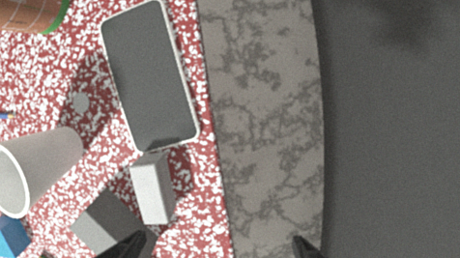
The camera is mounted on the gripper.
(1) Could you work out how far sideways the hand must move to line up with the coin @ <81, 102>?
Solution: 157 millimeters left
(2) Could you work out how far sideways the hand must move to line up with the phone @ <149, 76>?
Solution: 72 millimeters left
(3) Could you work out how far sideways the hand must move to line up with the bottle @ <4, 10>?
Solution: 181 millimeters left
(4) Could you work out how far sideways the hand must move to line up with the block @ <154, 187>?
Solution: 64 millimeters left
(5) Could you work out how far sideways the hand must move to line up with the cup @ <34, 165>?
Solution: 156 millimeters left
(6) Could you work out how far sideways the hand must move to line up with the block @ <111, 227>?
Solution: 117 millimeters left
